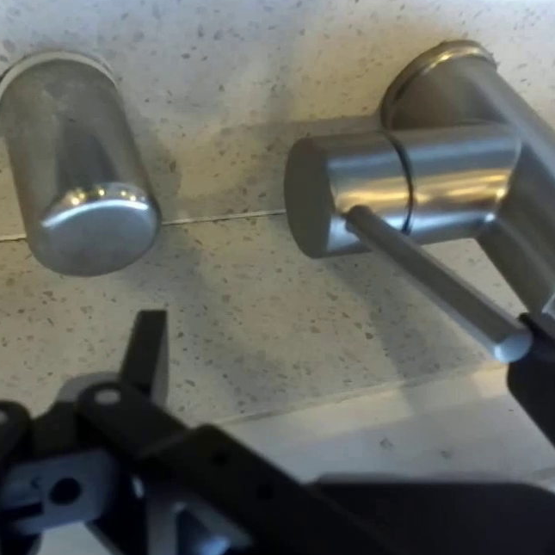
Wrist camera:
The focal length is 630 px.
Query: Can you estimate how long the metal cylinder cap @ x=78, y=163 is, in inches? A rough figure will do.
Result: It's about 3 inches long.
